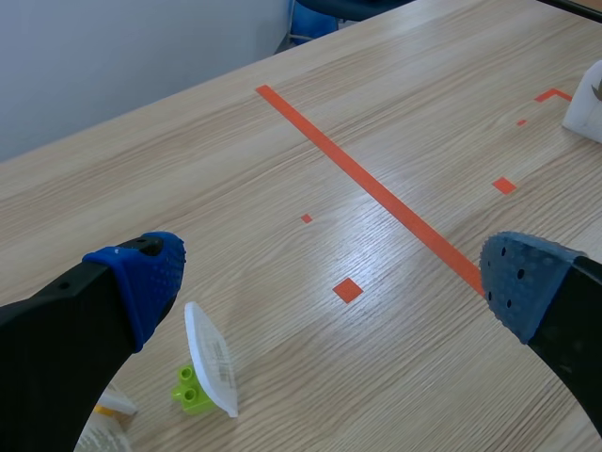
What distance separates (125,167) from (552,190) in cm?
46.6

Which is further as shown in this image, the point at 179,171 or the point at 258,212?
the point at 179,171

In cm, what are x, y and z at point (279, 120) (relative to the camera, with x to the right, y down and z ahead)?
(-3.0, -14.1, 46.1)

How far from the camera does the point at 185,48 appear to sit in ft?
4.133

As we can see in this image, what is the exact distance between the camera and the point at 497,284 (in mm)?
103

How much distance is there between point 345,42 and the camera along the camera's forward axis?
1.838 ft

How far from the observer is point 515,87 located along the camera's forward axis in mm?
483

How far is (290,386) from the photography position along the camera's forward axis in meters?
0.279

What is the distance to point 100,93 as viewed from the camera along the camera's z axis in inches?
41.84

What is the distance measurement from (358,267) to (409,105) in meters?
0.248

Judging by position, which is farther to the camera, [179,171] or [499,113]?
[499,113]

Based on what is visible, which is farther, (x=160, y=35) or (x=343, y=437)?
(x=160, y=35)

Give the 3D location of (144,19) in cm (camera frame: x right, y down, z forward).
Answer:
(-47.4, -63.5, 108.5)

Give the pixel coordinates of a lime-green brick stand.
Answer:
(193, 388)

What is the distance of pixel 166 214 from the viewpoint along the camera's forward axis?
38.1cm

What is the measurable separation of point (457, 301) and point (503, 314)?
0.752 ft

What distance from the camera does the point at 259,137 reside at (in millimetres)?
444

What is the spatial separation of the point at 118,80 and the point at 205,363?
3.766 feet
